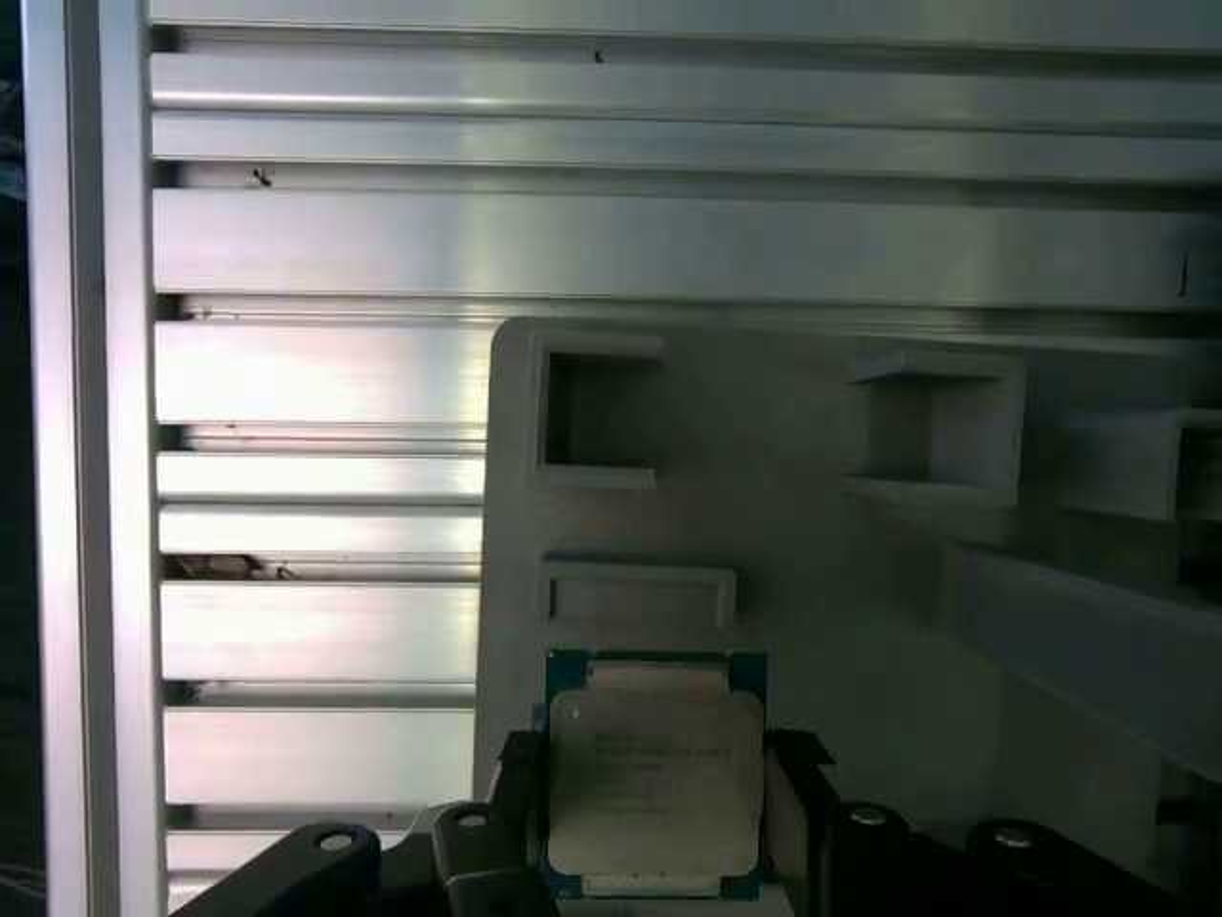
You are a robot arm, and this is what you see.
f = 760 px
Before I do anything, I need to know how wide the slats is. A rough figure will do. Roughly 1 in
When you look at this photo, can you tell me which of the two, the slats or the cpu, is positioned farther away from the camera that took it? The slats
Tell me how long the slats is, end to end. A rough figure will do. Roughly 4 in
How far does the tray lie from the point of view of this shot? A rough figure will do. Roughly 9 in
